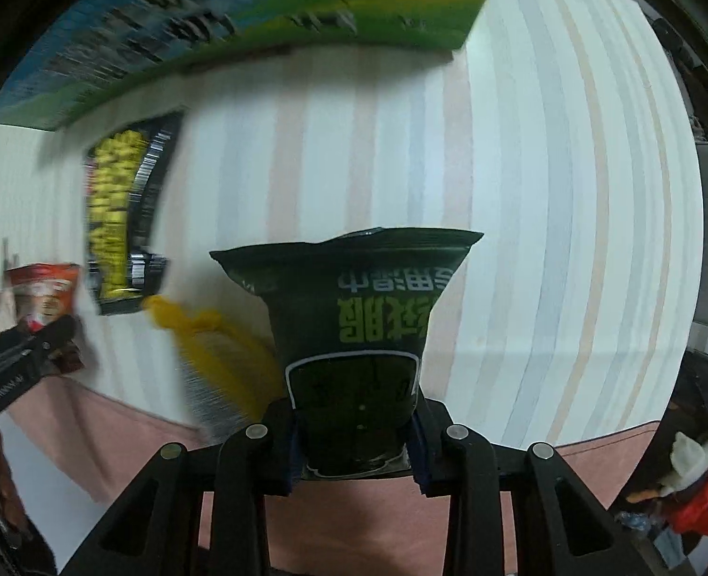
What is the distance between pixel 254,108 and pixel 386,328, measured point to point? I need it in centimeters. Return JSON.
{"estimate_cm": 11.6}
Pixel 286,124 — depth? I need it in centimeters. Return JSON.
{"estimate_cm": 11.3}
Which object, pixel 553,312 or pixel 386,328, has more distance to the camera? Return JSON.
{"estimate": "pixel 553,312"}
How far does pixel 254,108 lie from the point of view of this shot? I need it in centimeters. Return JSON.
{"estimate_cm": 11.1}
